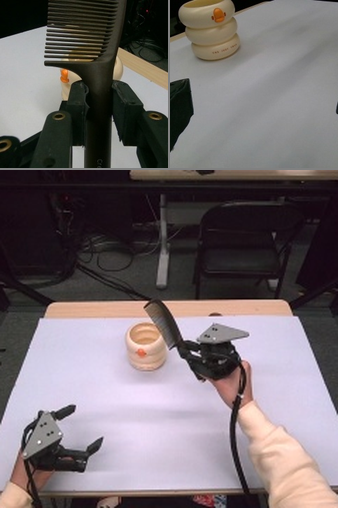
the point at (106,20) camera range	81 millimetres
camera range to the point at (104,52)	81 millimetres
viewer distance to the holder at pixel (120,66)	234 millimetres
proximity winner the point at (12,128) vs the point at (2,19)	the point at (12,128)
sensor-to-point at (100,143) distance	85 millimetres
